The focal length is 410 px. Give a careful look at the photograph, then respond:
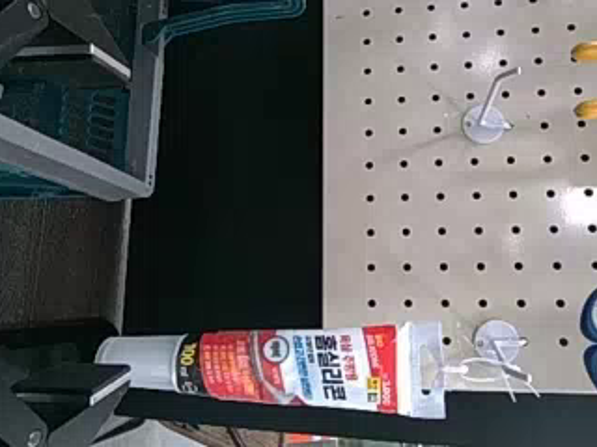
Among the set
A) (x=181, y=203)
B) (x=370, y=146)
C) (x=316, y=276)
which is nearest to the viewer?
(x=370, y=146)

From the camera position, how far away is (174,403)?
42.3cm

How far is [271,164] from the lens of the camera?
448 mm

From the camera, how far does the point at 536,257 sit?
12.10 inches

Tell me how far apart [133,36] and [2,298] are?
11.66 inches

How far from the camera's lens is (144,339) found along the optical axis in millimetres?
263

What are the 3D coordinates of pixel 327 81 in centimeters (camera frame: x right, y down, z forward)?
(2.6, -12.8, 36.2)

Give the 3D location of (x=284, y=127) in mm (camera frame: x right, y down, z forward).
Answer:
(-15, -106, 447)

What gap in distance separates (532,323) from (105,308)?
1.478 feet

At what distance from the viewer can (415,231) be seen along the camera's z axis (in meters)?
0.327

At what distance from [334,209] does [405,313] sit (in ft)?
0.338

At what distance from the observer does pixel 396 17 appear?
0.358 m

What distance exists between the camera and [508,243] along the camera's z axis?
313mm

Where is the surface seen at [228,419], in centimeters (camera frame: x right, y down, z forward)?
(-6.9, 19.6, 40.7)

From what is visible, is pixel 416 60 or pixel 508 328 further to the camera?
pixel 416 60

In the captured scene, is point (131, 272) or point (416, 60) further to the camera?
point (131, 272)

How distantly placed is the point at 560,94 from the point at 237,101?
12.70 inches

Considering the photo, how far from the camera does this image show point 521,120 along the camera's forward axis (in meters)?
0.325

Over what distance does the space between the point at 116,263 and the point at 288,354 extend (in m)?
0.346

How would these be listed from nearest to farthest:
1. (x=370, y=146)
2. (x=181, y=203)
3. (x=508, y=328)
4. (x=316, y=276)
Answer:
(x=508, y=328)
(x=370, y=146)
(x=316, y=276)
(x=181, y=203)

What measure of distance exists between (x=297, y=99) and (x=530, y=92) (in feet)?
0.760

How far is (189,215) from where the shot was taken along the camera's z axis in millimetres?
466

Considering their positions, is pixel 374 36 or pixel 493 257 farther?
pixel 374 36
